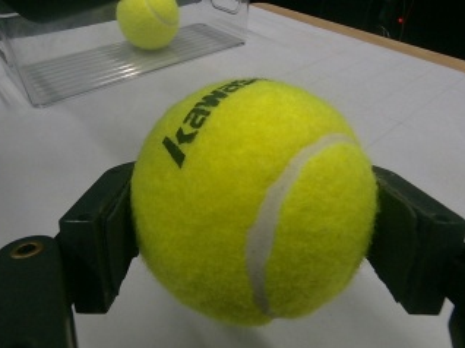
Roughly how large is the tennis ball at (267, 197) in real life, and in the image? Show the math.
Physical size ≈ 5.0 cm
Opposite edges: (135, 224), (373, 176)
Apparent size = √((373 − 135)² + (224 − 176)²) = 243 px
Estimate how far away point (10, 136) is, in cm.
23.1
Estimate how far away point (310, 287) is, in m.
0.059
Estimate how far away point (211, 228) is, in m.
0.055
